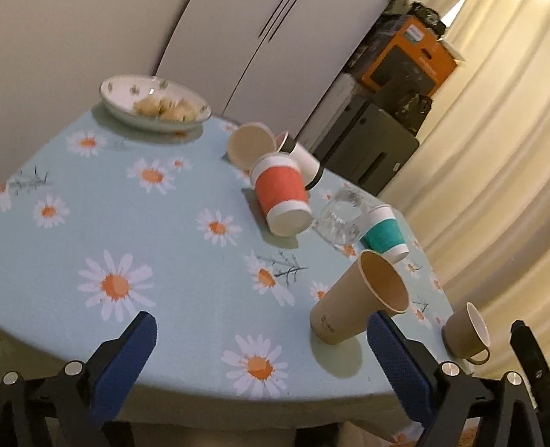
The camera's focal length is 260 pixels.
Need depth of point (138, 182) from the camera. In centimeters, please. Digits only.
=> 26.9
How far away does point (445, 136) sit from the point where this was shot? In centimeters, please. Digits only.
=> 112.9
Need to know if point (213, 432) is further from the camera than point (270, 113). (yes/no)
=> No
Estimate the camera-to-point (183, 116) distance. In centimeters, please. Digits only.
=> 37.5
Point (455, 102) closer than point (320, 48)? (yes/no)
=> Yes
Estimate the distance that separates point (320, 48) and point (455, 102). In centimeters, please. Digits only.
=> 84.1
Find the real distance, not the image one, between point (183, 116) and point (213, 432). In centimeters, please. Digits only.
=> 63.2
